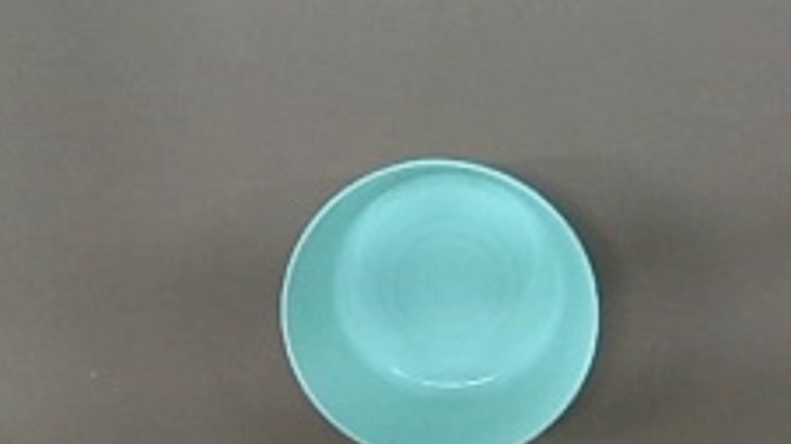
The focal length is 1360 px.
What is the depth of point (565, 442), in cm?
56.3
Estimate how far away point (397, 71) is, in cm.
54.1
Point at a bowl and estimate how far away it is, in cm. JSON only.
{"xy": [435, 312], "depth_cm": 55.3}
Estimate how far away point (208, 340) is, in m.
0.560
